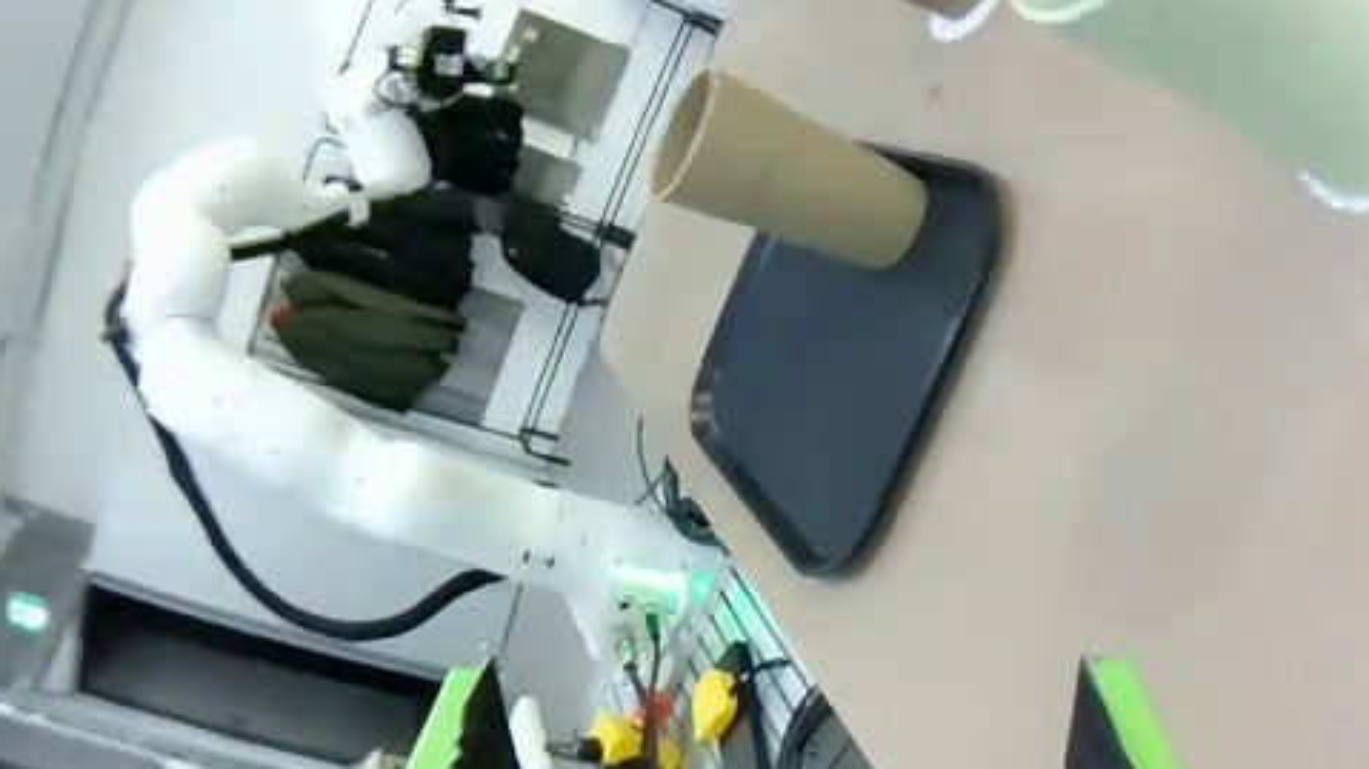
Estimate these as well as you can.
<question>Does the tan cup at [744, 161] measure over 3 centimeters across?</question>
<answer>Yes</answer>
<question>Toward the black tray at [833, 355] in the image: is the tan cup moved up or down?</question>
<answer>down</answer>
